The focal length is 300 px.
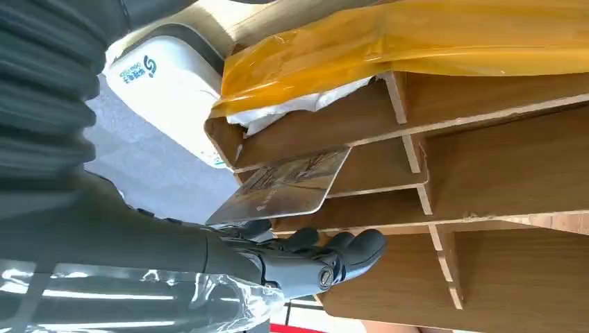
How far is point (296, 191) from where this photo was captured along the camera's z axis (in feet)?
0.384

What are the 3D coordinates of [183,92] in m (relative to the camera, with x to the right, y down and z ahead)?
(-0.075, -0.051, 0.200)

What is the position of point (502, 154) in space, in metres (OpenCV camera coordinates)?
(0.099, -0.007, 0.142)

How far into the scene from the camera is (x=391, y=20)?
0.118 metres

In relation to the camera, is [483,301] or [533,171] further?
[483,301]

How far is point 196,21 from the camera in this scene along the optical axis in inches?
7.30

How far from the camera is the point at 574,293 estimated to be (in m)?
0.159

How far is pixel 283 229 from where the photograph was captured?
19.5 centimetres

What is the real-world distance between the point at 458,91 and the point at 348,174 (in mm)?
63

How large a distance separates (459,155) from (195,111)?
0.171 meters

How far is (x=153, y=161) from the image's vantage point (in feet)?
6.840

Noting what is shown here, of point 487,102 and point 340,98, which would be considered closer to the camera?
point 487,102

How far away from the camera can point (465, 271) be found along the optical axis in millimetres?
190

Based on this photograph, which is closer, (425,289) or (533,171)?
(533,171)

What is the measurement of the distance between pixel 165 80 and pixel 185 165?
1.976 meters

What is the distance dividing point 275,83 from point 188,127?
4.60 inches

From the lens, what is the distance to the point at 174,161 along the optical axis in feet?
6.639

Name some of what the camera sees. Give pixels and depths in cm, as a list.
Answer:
- card (281, 188): 12.6 cm
